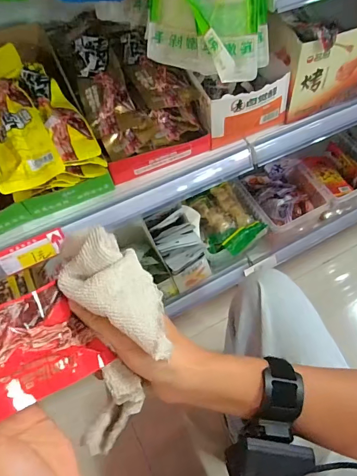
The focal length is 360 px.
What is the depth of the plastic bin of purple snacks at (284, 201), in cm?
86.1
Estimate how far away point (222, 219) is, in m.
0.780
